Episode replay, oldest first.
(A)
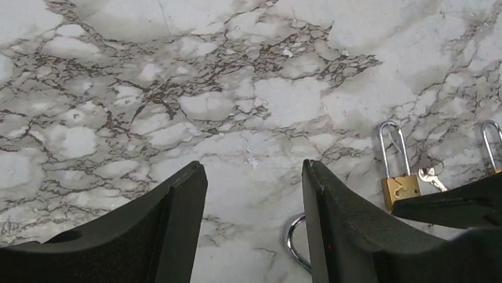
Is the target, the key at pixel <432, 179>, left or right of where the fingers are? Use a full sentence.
In the photo, the key at pixel <432, 179> is found to the right of the gripper.
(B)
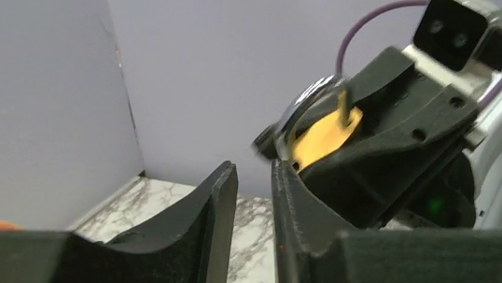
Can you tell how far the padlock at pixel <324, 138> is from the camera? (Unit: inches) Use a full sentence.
The camera sees the padlock at pixel <324, 138> at a depth of 6.5 in.
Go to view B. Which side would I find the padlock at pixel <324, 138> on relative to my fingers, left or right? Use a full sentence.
The padlock at pixel <324, 138> is positioned to the gripper's right.
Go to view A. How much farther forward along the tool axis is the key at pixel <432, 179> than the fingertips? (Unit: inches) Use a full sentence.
Along the gripper's pointing direction, the key at pixel <432, 179> lies ahead of the fingertips by 3.2 in.
